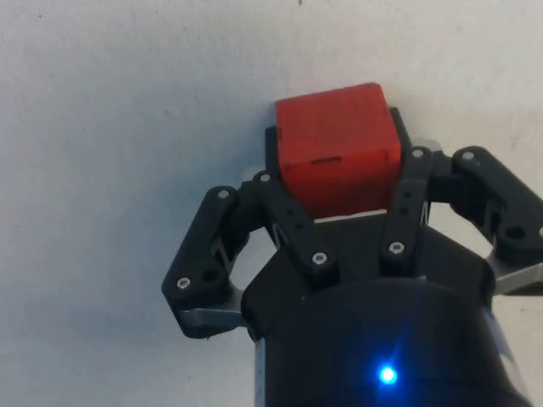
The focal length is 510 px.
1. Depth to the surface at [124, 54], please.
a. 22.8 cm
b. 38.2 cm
a.
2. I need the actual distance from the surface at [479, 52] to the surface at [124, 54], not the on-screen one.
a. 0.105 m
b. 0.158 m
b.
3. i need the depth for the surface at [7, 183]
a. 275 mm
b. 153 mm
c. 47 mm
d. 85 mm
a.
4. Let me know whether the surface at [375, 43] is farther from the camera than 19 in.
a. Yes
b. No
b.
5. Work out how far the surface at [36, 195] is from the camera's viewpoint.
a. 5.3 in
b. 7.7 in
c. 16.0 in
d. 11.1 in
d.
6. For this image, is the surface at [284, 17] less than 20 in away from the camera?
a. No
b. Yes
b.
